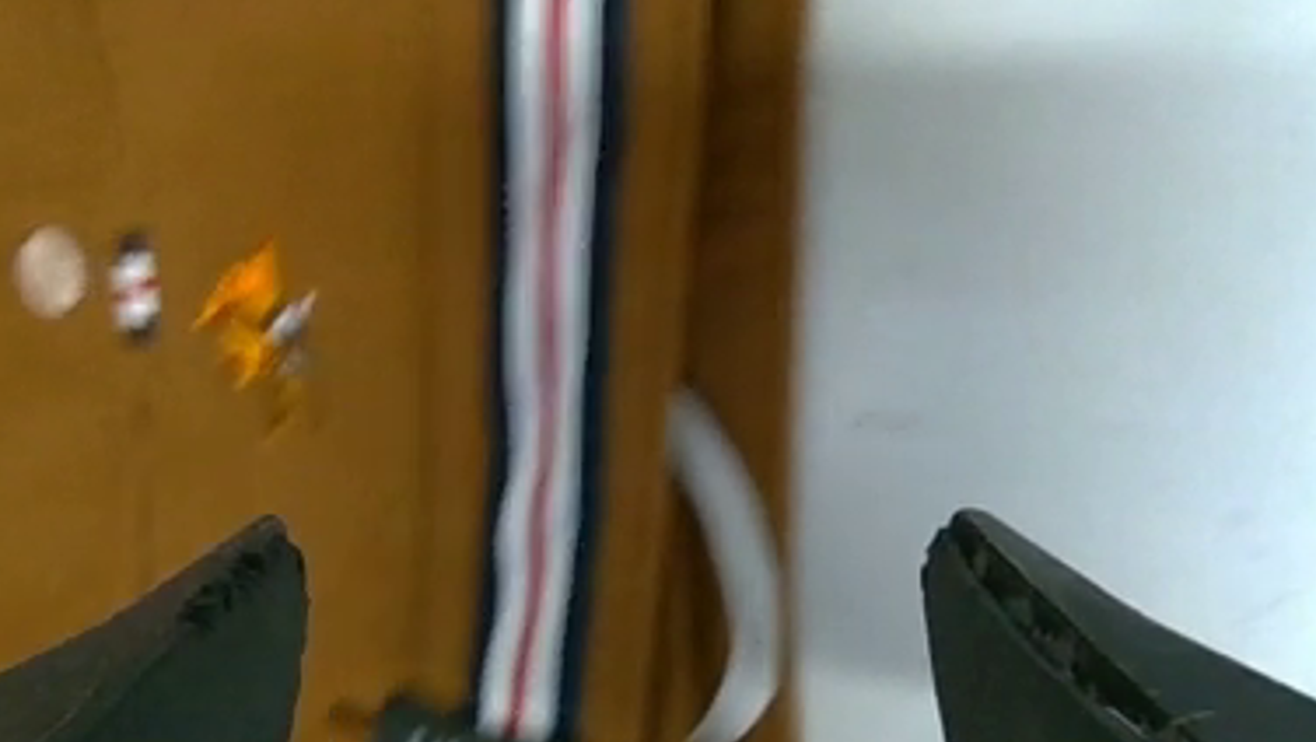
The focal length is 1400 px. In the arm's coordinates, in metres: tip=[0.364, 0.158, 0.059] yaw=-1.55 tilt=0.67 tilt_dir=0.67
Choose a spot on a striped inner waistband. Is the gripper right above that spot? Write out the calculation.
Striped inner waistband: at (554, 180)
Going straight down, the gripper lands at: (770, 367)
Gap right in the image ≈ -0.021 m
Gap up in the image ≈ 0.031 m
Image right, in the arm's axes = (cos(yaw), sin(yaw)) = (cos(-1.55), sin(-1.55)) = (0.021, -1.000)
Image up, in the arm's axes = (-sin(yaw), cos(yaw)) = (1.000, 0.021)
Move = gap right × image right + gap up × image up = -0.021 × (0.021, -1.000) + 0.031 × (1.000, 0.021) = (0.031, 0.022) m
Target = tip + move = (0.364, 0.158) + (0.031, 0.022) = (0.395, 0.180) m
Distance to move = √(0.031² + 0.022²) = 0.038 m
Lined up (within 0.02 m)? 0.038 ≥ 0.02, so no
